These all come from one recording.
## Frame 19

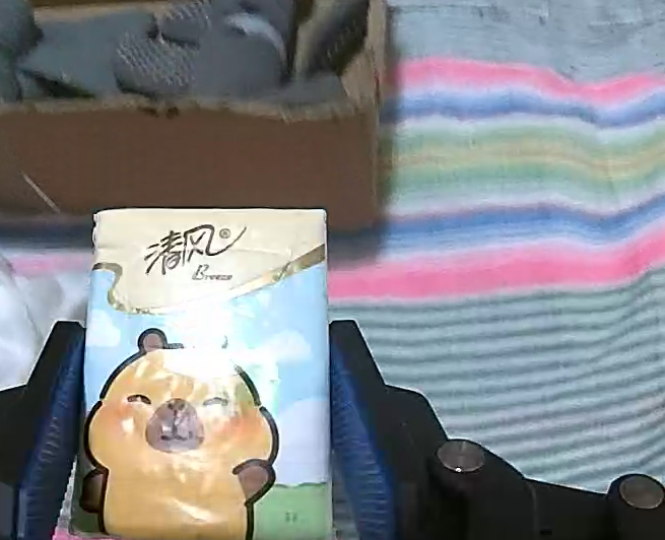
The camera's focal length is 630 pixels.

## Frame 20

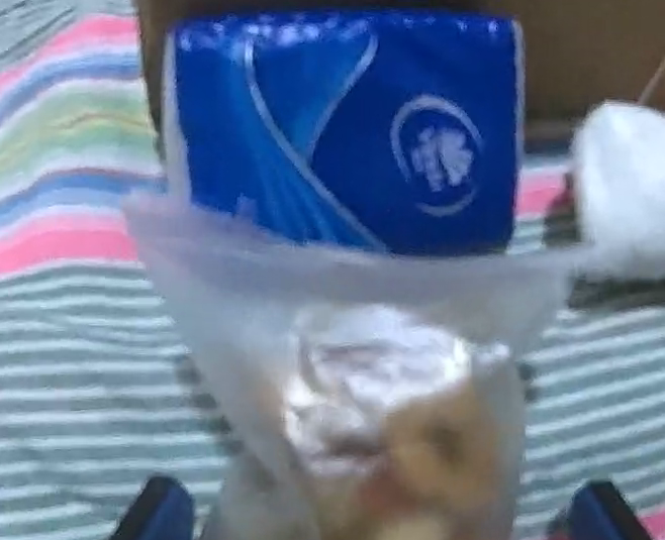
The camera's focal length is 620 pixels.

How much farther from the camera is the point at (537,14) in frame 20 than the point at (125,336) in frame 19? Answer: 3.0 centimetres
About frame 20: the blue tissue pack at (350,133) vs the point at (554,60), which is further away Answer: The point at (554,60)
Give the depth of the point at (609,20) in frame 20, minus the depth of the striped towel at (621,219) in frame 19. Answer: -6.1 centimetres
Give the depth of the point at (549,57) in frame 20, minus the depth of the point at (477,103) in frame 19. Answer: -7.0 centimetres
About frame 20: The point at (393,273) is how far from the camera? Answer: 9.4 centimetres
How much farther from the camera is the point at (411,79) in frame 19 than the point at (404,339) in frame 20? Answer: 13.7 centimetres
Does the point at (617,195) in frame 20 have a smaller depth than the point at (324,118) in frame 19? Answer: Yes
